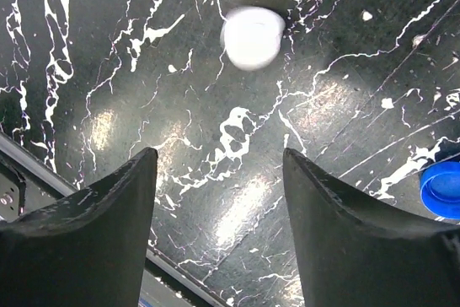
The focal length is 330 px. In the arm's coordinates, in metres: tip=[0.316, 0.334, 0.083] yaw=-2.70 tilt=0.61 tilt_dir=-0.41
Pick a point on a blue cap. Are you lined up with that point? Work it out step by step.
Blue cap: pixel (455, 193)
Going straight down, the gripper lands at: (270, 102)
Error right in the picture ≈ 0.110 m
Error up in the picture ≈ -0.037 m
Picture right, in the arm's axes = (cos(yaw), sin(yaw)) = (cos(-2.70), sin(-2.70)) = (-0.904, -0.427)
Picture up, in the arm's axes = (-sin(yaw), cos(yaw)) = (0.427, -0.904)
Move = error right × picture right + error up × picture up = 0.110 × (-0.904, -0.427) + (-0.037) × (0.427, -0.904) = (-0.115, -0.014) m
Target = tip + move = (0.316, 0.334) + (-0.115, -0.014) = (0.201, 0.320) m
Length of the move = √((-0.115)² + (-0.014)²) = 0.116 m
Lined up (within 0.02 m)? 0.116 ≥ 0.02, so no
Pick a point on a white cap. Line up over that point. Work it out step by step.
White cap: pixel (251, 35)
Going straight down, the gripper lands at: (270, 102)
Error right in the picture ≈ -0.011 m
Error up in the picture ≈ 0.043 m
Picture right, in the arm's axes = (cos(yaw), sin(yaw)) = (cos(-2.70), sin(-2.70)) = (-0.904, -0.427)
Picture up, in the arm's axes = (-sin(yaw), cos(yaw)) = (0.427, -0.904)
Move = error right × picture right + error up × picture up = -0.011 × (-0.904, -0.427) + 0.043 × (0.427, -0.904) = (0.028, -0.034) m
Target = tip + move = (0.316, 0.334) + (0.028, -0.034) = (0.344, 0.300) m
Length of the move = √(0.028² + (-0.034)²) = 0.044 m
Already lined up (within 0.02 m)? 0.044 ≥ 0.02, so no
